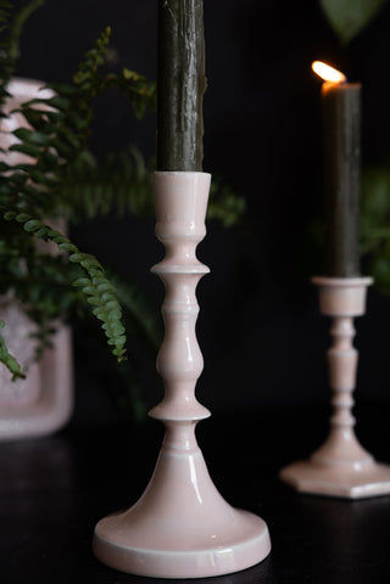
In the real world, how wide is the lit taper candle at x=341, y=170? Round it.
About 0.02 metres across.
I need the actual distance from the lit taper candle at x=341, y=170 to the tall pink candlestick holder at x=180, y=471, not the on-screen one. Round it.
It comes to 0.24 metres.
how long is the tall pink candlestick holder at x=180, y=471 actually, not in the image
Round it.
I'd say 0.21 metres.
I'm trying to tell which is farther from the camera, the tall pink candlestick holder at x=180, y=471 or the lit taper candle at x=341, y=170.
The lit taper candle, I'd say.
